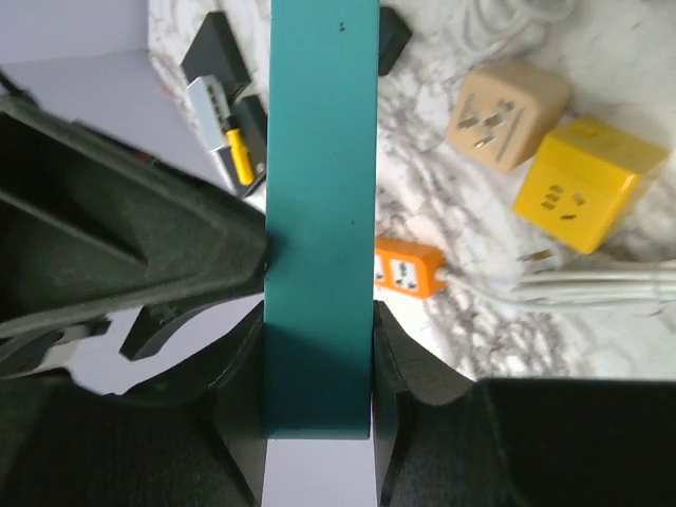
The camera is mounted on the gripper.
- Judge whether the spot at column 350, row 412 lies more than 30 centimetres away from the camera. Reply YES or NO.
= NO.
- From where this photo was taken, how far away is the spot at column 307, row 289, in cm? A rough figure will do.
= 12
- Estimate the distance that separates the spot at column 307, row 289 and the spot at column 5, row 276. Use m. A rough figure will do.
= 0.09
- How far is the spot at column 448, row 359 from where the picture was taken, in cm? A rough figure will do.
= 49
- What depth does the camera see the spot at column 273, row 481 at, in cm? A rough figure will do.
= 61
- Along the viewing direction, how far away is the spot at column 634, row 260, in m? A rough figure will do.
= 0.30
